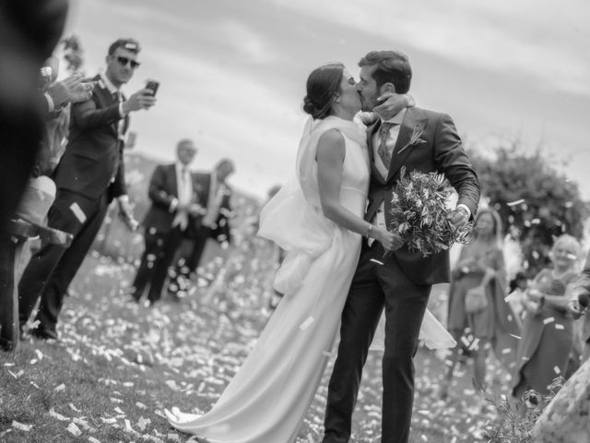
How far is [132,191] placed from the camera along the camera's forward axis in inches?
744

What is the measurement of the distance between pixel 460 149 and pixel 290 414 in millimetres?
1741

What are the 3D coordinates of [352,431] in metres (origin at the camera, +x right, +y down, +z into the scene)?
(0.41, 1.50, 6.16)

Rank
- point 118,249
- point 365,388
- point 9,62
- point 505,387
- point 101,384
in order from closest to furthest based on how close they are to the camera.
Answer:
point 9,62
point 101,384
point 365,388
point 505,387
point 118,249

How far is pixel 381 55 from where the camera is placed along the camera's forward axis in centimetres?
479

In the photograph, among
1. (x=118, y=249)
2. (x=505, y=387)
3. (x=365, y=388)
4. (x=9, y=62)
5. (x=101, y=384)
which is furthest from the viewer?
(x=118, y=249)

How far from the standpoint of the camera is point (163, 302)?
13.3 meters

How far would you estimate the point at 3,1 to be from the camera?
2.34m

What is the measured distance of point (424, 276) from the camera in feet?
14.9

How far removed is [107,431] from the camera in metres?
4.52

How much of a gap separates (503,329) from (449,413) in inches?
61.2

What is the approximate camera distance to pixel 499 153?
13.5 m

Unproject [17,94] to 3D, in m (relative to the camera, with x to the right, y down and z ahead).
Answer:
(-0.76, -0.35, 2.35)

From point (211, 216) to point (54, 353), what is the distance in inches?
321

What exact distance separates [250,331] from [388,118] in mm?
8013

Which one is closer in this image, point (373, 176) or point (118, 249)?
point (373, 176)

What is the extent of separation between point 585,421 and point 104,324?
21.3 feet

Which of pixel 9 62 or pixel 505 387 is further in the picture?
pixel 505 387

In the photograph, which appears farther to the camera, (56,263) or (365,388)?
(365,388)

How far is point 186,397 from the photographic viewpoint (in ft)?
20.3

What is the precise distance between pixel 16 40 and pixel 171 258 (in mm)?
10871

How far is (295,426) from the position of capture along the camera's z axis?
15.8 ft

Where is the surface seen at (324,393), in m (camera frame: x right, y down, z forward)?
(0.27, 1.60, 8.02)
